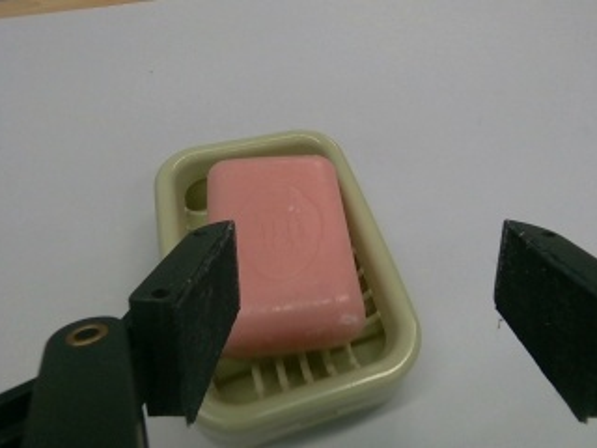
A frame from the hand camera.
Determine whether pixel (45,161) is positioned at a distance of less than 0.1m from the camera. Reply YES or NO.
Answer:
NO
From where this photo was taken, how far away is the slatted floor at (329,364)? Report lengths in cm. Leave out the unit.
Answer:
14.4
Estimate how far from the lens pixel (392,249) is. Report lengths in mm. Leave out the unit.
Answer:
198
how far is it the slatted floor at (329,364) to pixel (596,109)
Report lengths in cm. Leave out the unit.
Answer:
25.4
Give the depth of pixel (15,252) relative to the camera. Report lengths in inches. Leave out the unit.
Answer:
7.7
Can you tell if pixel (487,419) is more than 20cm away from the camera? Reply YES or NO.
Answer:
NO
